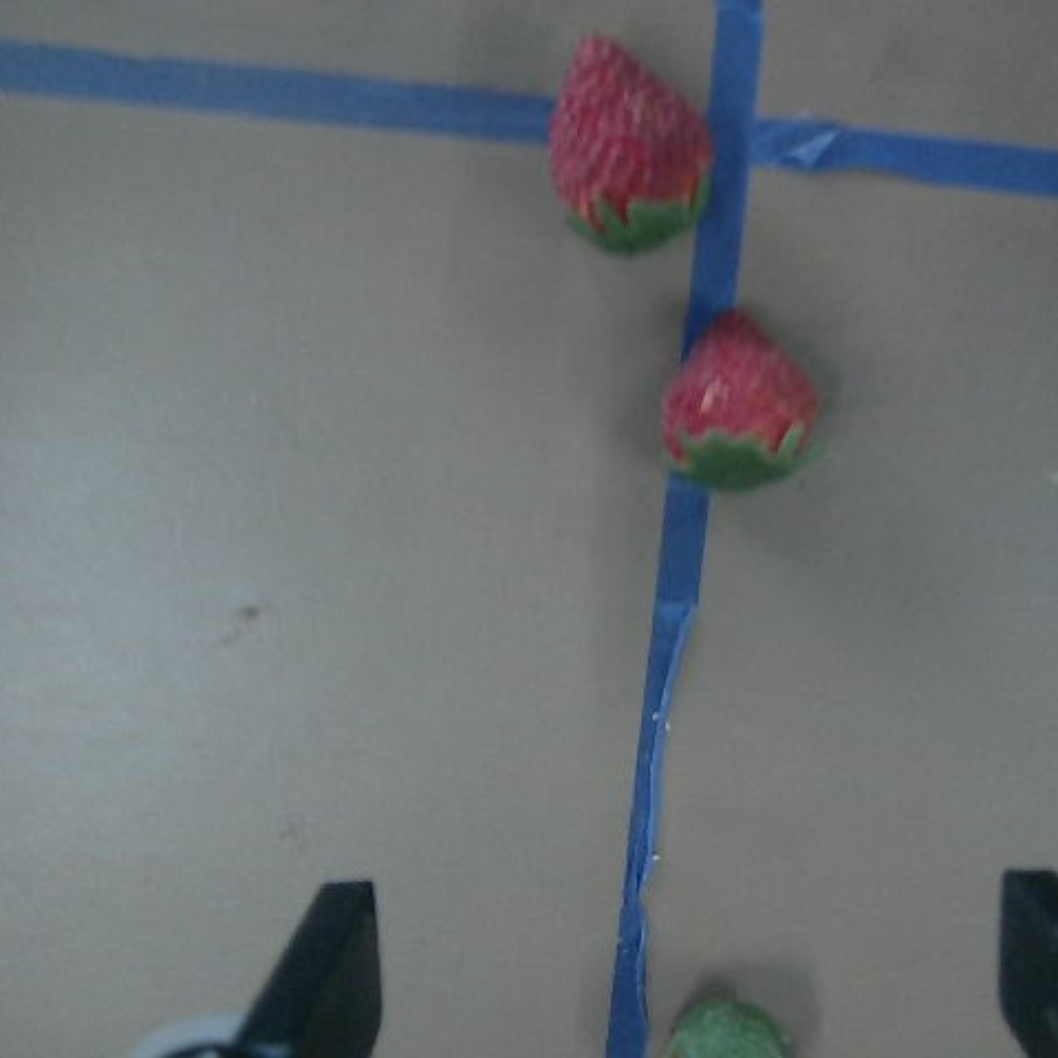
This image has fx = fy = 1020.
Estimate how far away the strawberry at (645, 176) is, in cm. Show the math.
Real size ≈ 3.3 cm
Edge pixels: (558, 104), (695, 218)
Apparent size = sqrt((695 - 558)^2 + (218 - 104)^2) = 178 px
Depth = focal length * real size / apparent size = 1020 * 3.3 / 178 = 18.9 cm
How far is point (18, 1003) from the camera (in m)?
0.234
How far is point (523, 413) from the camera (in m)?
0.220
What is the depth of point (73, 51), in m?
0.200
